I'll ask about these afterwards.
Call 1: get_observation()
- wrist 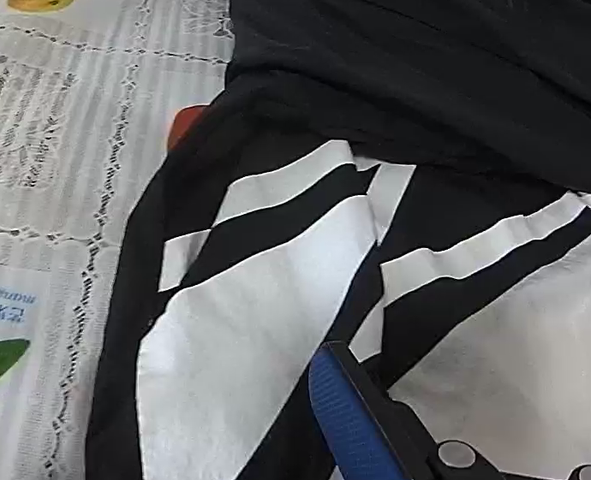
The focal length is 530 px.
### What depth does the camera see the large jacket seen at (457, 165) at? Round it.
Estimated at 25 cm.

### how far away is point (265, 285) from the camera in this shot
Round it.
Approximately 17 cm.

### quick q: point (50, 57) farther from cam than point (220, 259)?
yes

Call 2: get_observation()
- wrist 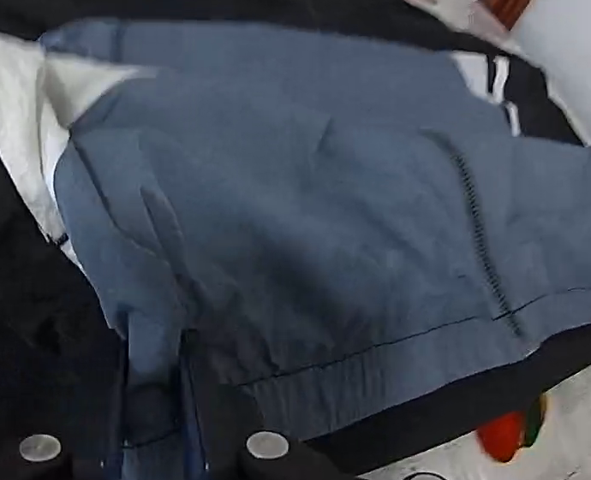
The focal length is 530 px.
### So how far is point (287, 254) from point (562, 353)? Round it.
17 cm

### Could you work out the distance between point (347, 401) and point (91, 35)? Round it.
Straight line: 20 cm.

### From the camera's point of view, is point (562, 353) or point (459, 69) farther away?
Point (459, 69), it's more distant.

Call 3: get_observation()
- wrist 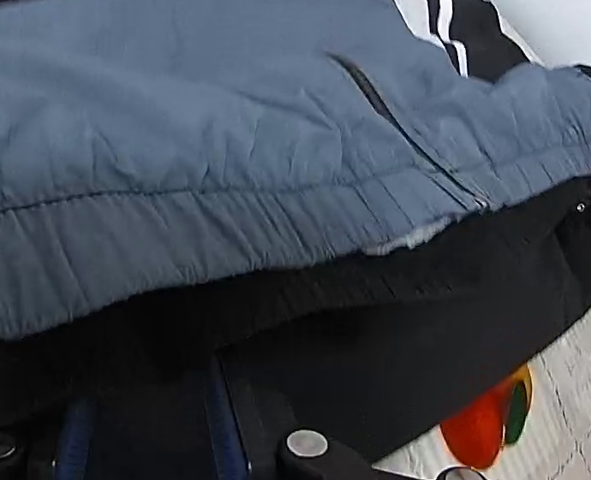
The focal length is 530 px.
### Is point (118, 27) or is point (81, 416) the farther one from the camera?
Point (118, 27) is farther.

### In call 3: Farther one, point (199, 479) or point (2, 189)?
Point (199, 479).

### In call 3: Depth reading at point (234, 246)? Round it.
The camera is 13 cm from point (234, 246).

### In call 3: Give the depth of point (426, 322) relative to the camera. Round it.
It's roughly 23 cm from the lens.

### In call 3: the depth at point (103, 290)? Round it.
Close to 10 cm.

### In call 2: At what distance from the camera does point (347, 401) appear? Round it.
It's roughly 18 cm from the lens.

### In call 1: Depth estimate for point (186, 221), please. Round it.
Estimated at 18 cm.

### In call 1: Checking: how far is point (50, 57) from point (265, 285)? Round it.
Around 16 cm, point to point.

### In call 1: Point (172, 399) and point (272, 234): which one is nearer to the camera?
Pretty sure it's point (172, 399).

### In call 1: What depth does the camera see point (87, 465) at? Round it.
It's roughly 13 cm from the lens.

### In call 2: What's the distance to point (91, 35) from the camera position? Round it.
Roughly 23 cm.

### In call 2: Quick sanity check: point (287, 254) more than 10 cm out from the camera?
yes

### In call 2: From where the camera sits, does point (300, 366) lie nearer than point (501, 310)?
yes

